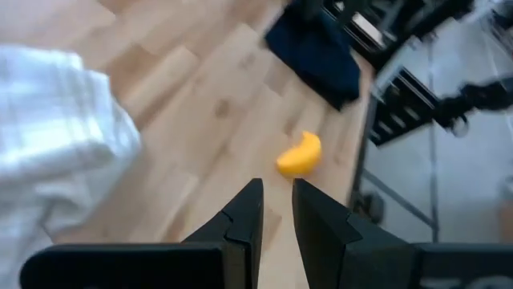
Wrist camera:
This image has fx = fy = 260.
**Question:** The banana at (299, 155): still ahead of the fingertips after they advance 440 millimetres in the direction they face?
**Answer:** no

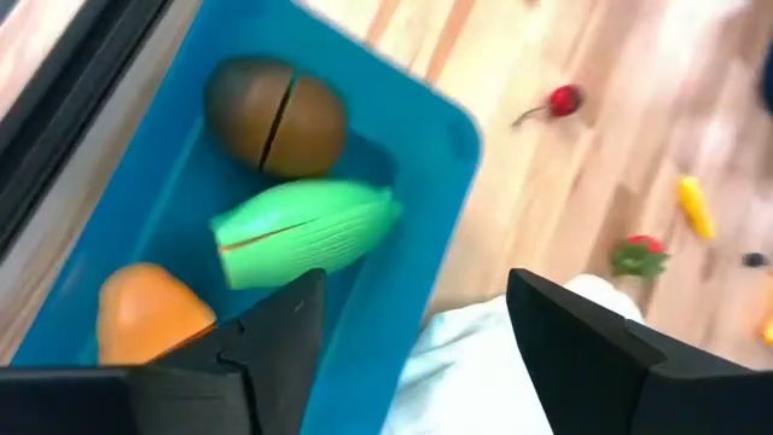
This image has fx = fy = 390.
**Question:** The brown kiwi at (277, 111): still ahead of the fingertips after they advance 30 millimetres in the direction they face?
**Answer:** yes

